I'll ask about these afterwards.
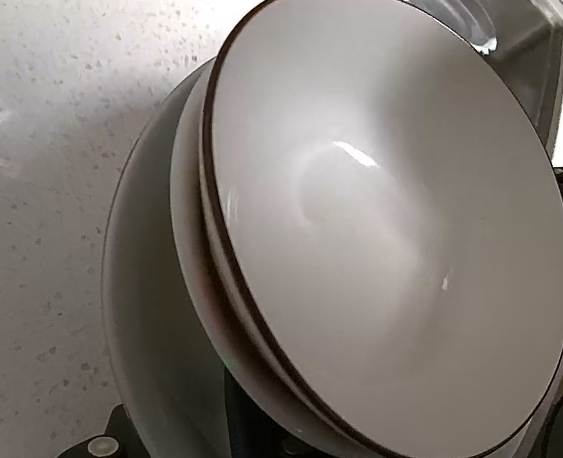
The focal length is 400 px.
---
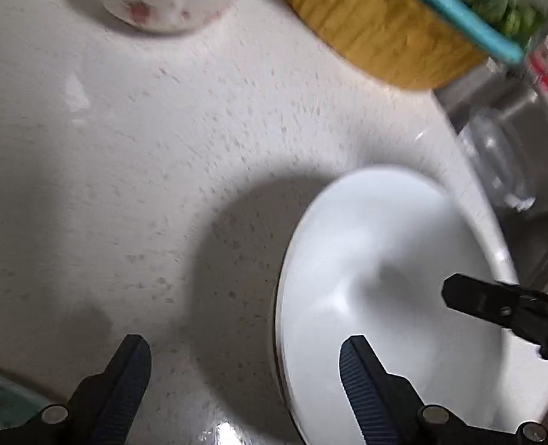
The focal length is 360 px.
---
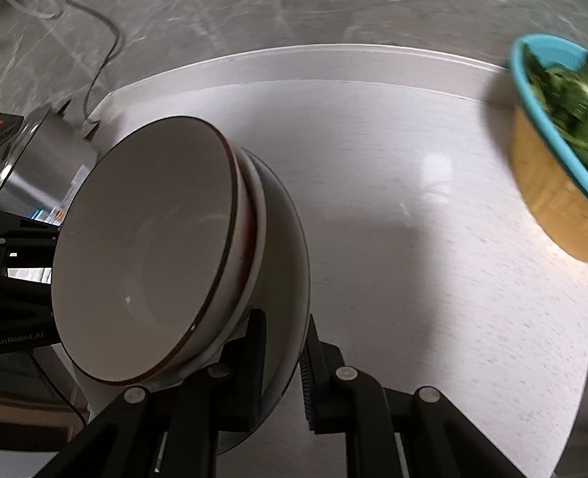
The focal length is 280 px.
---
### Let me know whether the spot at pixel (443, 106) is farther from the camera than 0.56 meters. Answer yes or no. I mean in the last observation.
no

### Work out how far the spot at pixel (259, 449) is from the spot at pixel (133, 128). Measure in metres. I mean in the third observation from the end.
0.170 meters

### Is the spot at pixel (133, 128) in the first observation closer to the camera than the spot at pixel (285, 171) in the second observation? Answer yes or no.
yes

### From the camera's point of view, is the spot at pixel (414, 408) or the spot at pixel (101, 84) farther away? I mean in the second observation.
the spot at pixel (101, 84)

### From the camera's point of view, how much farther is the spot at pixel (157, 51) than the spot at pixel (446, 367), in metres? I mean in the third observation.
0.234 meters

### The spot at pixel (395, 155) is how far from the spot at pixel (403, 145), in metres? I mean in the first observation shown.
0.005 meters

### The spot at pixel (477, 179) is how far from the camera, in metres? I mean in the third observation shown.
0.251 meters

